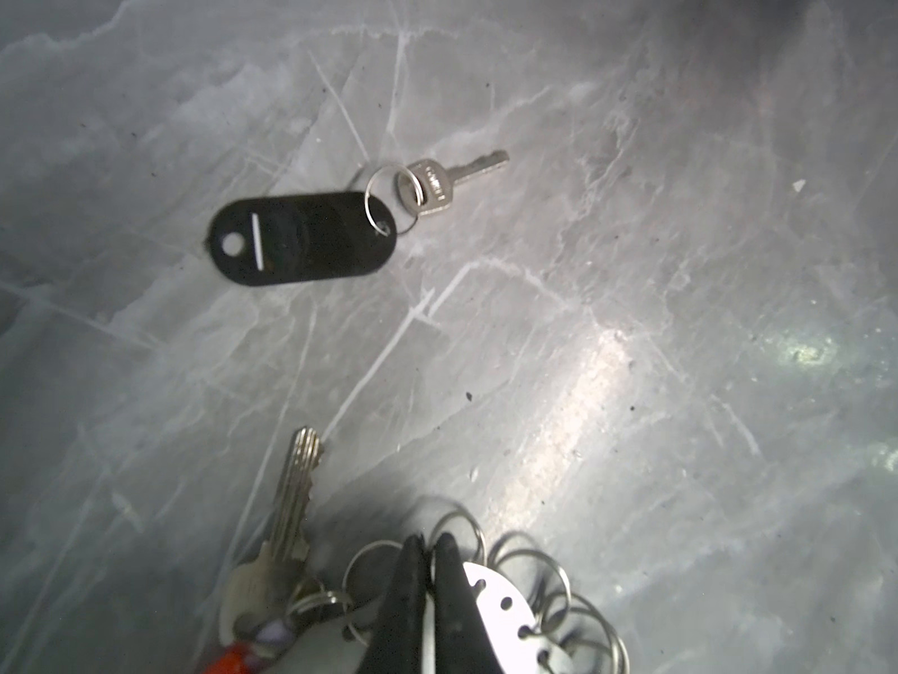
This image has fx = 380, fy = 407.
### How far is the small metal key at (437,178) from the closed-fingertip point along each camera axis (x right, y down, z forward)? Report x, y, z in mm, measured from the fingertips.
(2, -95, 16)

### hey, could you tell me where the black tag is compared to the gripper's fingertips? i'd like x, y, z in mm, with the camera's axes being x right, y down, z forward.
(-33, -77, 8)

